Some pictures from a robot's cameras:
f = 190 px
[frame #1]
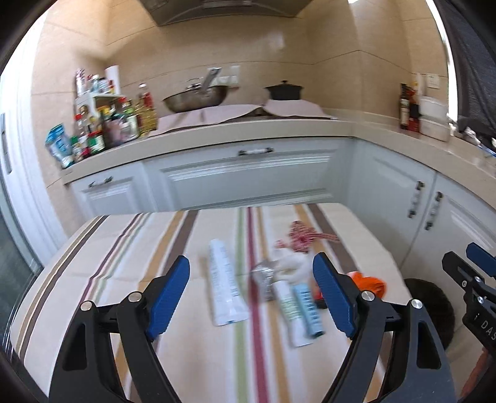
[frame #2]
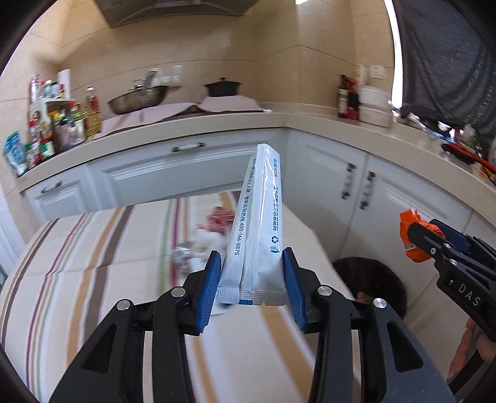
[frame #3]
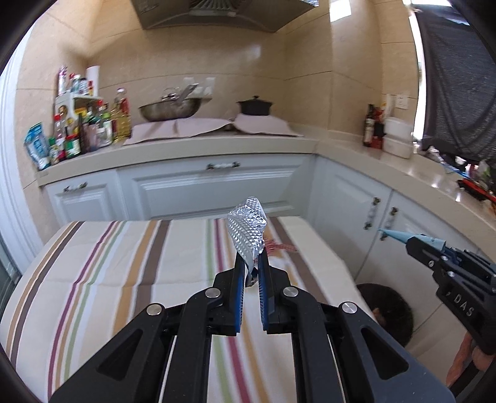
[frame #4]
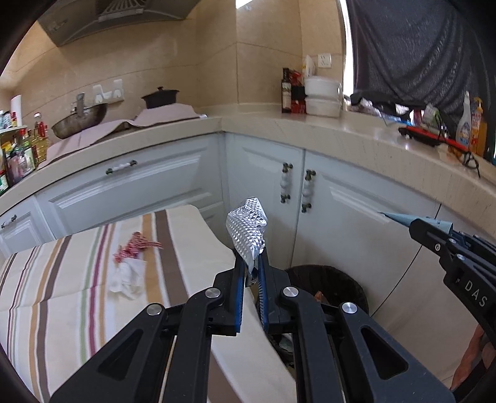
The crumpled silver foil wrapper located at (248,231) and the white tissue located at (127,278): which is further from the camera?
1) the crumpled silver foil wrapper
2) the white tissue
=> 2
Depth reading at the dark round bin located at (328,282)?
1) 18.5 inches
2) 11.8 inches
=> 1
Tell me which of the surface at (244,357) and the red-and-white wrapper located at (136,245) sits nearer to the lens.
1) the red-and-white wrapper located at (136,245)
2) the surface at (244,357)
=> 2
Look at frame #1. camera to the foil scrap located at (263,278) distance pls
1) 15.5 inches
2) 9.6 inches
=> 2
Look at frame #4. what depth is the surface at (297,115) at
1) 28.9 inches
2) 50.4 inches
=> 1
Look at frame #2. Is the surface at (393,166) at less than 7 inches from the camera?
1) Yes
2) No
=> 2
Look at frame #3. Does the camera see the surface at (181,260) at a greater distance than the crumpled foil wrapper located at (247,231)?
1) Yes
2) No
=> 1
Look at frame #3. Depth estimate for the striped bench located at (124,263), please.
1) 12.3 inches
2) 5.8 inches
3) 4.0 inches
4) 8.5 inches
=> 1
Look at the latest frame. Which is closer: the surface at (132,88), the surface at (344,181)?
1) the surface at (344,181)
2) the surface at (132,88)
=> 1
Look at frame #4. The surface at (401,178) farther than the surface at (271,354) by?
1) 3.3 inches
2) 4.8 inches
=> 1
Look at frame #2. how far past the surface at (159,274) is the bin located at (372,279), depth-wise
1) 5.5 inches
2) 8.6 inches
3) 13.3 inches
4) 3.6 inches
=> 2
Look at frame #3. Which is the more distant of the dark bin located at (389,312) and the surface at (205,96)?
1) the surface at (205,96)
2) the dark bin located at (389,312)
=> 1
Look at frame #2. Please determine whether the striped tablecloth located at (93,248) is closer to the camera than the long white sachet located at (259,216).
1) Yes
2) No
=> 2
